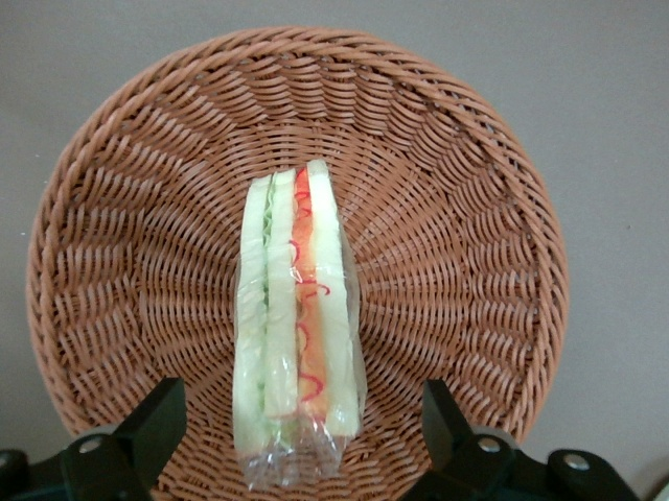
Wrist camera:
Query: Where is the basket at (460, 210) vertically relative to where my hand is pointing, in the wrist camera image? (Unit: cm)
Result: 7 up
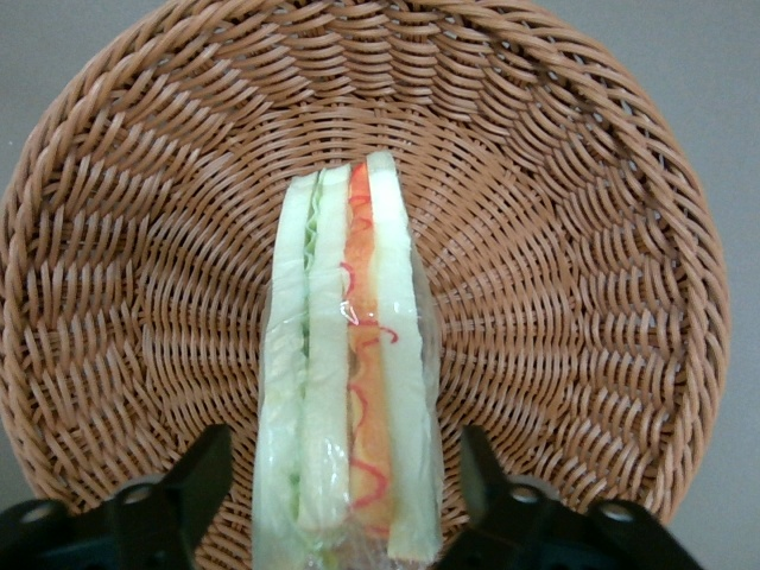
Query: Where is the sandwich at (346, 368) vertically relative to where my hand is pointing, in the wrist camera image? (Unit: cm)
Result: 3 up
